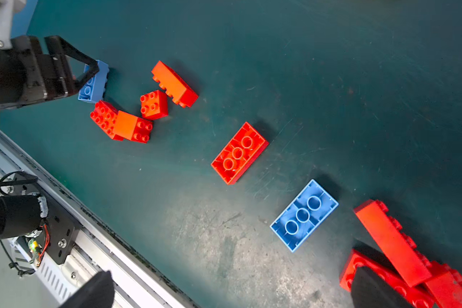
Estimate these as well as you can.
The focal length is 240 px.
how far in front of the tool tip is the single red lego at pixel x=238, y=153, along the approach
1: 193 millimeters
2: 399 millimeters
1: 193 millimeters
Would a move to the left bring the gripper in line with the single red lego at pixel x=238, y=153?
1: Yes
2: No
2: No
